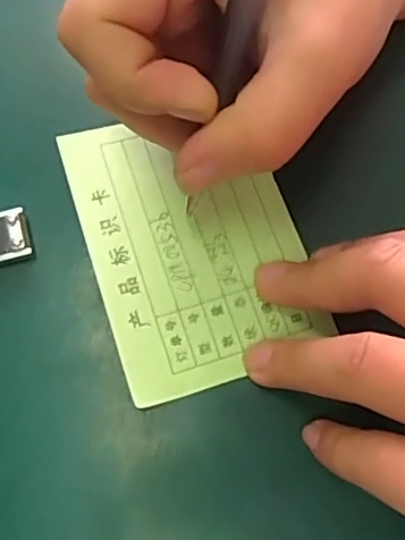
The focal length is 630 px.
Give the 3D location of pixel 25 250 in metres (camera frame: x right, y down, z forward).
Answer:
(-0.056, -0.006, 0.201)

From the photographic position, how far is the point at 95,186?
0.691ft

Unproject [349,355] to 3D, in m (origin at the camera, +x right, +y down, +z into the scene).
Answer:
(0.036, 0.021, 0.154)

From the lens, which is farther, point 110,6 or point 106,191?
point 106,191

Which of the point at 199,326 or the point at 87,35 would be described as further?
the point at 199,326

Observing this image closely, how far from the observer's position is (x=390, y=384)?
0.147 metres

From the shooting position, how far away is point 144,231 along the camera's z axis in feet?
0.682

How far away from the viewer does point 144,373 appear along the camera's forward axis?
19.2 centimetres

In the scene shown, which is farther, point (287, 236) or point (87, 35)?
point (287, 236)

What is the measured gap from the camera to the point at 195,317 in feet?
0.654

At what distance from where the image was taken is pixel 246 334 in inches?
7.78

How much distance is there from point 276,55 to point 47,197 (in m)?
0.089

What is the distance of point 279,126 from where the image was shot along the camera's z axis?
167mm

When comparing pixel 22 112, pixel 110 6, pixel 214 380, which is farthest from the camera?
pixel 22 112

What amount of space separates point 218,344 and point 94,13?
0.331 feet

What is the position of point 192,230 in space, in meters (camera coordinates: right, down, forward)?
(-0.003, -0.013, 0.208)

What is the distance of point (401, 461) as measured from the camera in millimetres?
144

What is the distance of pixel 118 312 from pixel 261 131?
7.2 cm

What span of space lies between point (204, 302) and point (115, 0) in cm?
9.2

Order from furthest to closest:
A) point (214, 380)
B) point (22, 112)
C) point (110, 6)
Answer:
1. point (22, 112)
2. point (214, 380)
3. point (110, 6)

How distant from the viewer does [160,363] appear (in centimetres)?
19.4

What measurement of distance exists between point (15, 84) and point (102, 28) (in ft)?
0.290

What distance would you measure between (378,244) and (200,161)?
0.052 meters
